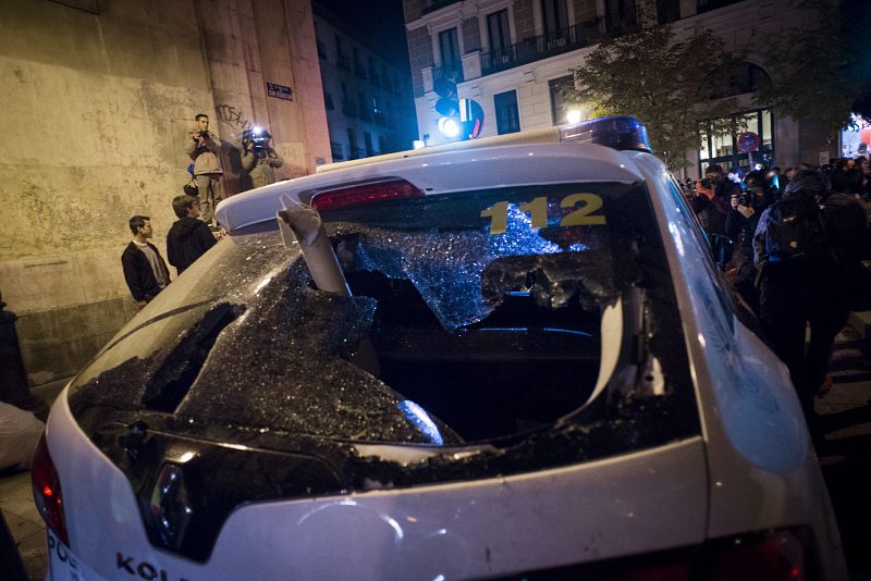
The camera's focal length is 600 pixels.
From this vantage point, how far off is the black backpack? 287 cm
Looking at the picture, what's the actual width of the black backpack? 35 cm
